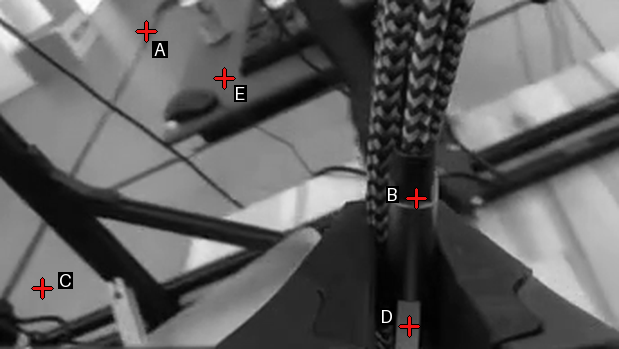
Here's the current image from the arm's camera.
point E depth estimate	1.14 m
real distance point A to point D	5.47 m
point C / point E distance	2.08 m
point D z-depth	0.09 m
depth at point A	5.20 m
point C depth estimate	2.79 m
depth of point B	0.09 m
